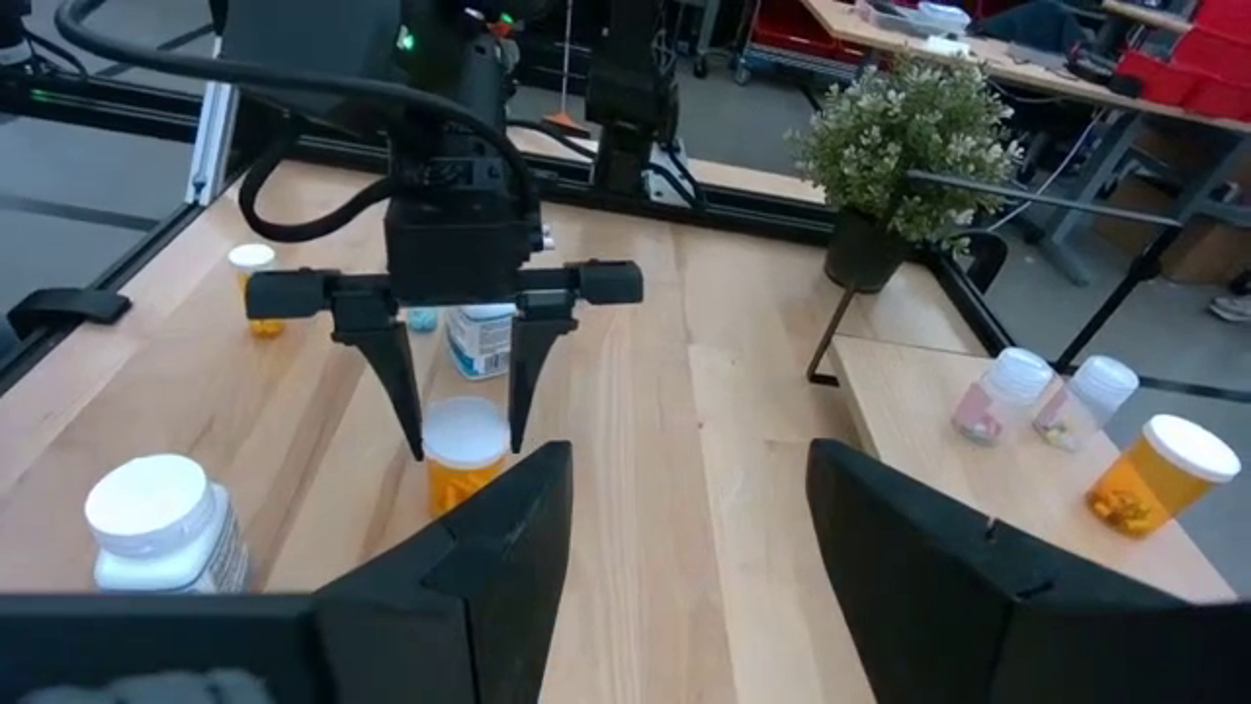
Question: From this vantage point, how far off is the small orange pill bottle located at (1179, 460)? Give it in millimeters. Return JSON.
Answer: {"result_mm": 344}

Question: Give the true size of the small orange pill bottle located at (1179, 460) along its longest axis. Give it in millimeters. Return JSON.
Answer: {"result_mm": 75}

